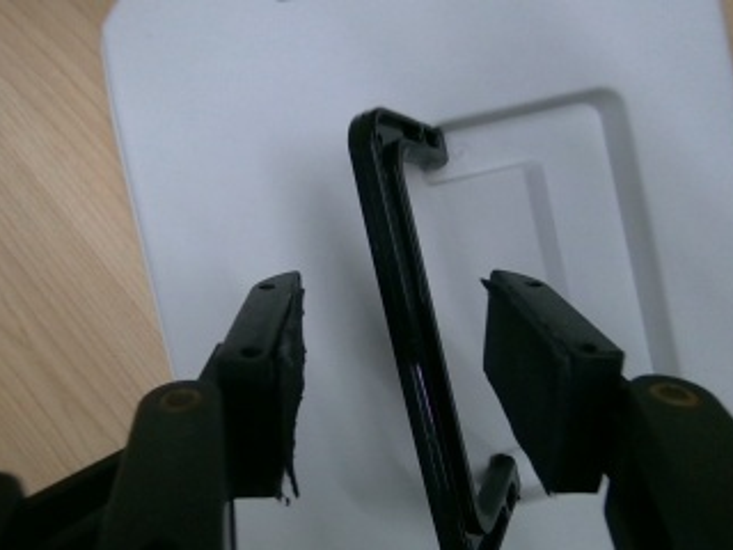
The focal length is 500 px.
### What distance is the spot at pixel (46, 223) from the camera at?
about 16.5 cm

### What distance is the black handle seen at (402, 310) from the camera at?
about 10.2 cm

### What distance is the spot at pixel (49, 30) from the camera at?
about 16.2 cm

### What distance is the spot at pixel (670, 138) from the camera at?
about 14.1 cm

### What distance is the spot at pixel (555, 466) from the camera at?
about 7.7 cm

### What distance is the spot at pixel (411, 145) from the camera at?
about 12.1 cm

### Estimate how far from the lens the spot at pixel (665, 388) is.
about 6.9 cm

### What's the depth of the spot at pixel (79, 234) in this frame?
about 16.5 cm

